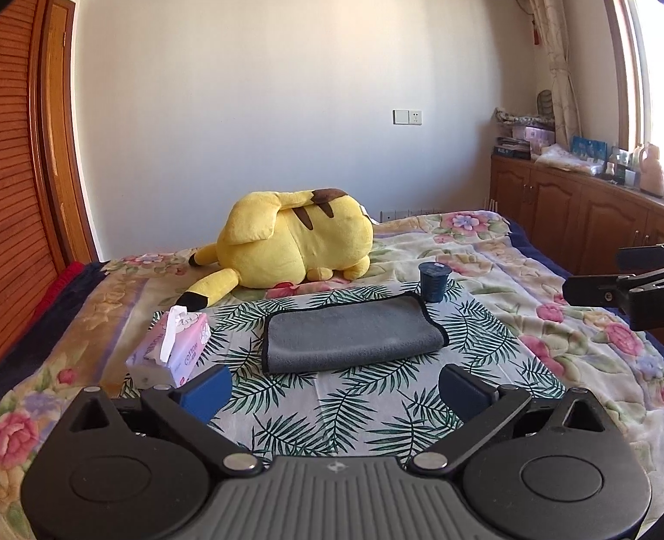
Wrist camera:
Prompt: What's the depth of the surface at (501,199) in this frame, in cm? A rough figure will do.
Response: Depth: 176 centimeters.

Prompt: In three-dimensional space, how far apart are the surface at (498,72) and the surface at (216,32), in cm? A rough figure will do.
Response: Best guess: 166 centimeters.

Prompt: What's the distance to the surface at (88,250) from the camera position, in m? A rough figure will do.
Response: It's 1.48 meters away.

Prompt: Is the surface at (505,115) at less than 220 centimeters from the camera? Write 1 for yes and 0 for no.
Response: 1

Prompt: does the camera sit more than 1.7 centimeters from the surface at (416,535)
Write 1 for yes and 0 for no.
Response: 1

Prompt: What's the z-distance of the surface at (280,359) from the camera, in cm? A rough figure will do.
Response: Somewhere near 45 centimeters.

